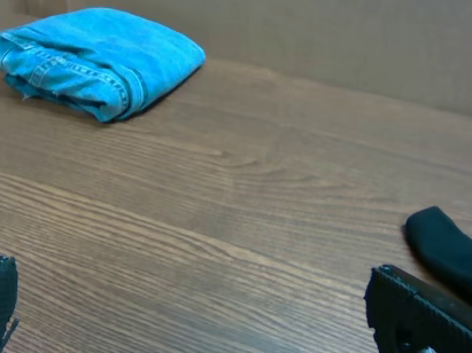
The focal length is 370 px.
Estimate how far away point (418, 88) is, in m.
0.558
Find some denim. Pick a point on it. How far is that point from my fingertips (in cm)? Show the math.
Where the fingertips would meet: at (192, 279), depth ≈ 9.5 cm
Denim: at (95, 60), depth ≈ 42.6 cm
Ahead = object depth - fingertip depth = 42.6 - 9.5 = 33.1 cm
Right of the fingertips ≈ -11.4 cm
Down from the fingertips ≈ -13.4 cm
Straight-line distance = sqrt(ahead^2 + right^2 + down^2) = sqrt(33.1^2 + (-11.4)^2 + (-13.4)^2) = 37.5 cm
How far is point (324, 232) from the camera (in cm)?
33.1
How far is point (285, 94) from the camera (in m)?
0.542
